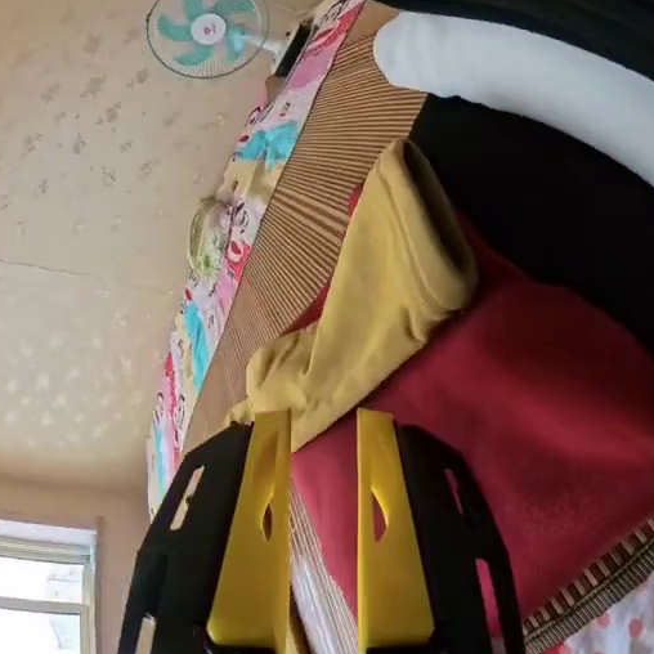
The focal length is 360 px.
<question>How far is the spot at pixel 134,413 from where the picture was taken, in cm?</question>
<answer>191.3</answer>
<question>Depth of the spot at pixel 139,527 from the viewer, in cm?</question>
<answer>187.5</answer>
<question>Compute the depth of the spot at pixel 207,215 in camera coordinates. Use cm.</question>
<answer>133.4</answer>
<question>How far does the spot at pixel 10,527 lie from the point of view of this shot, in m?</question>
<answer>1.489</answer>
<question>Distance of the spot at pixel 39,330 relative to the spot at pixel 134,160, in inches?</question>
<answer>37.8</answer>
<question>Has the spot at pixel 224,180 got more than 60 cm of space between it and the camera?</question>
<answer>Yes.</answer>
